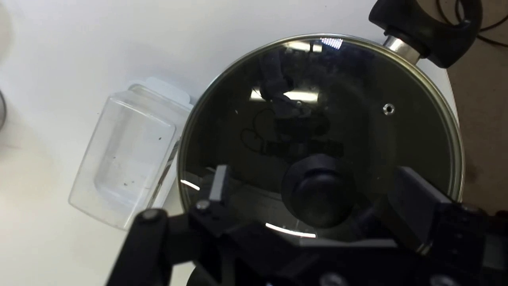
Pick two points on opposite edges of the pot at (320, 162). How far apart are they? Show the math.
Physical size ≈ 22.3 cm
Edges: (197, 102), (457, 124)
Apparent size = √((457 − 197)² + (124 − 102)²) = 261 px
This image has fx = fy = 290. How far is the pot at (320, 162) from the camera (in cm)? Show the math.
Distance = focal length × physical size ÷ apparent size = 290 × 22.3 ÷ 261 = 24.8 cm
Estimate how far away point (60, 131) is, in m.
0.394
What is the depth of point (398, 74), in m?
0.239
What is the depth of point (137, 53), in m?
0.363
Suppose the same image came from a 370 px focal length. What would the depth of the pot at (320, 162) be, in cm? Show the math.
Distance = focal length × physical size ÷ apparent size = 370 × 22.3 ÷ 261 = 31.6 cm
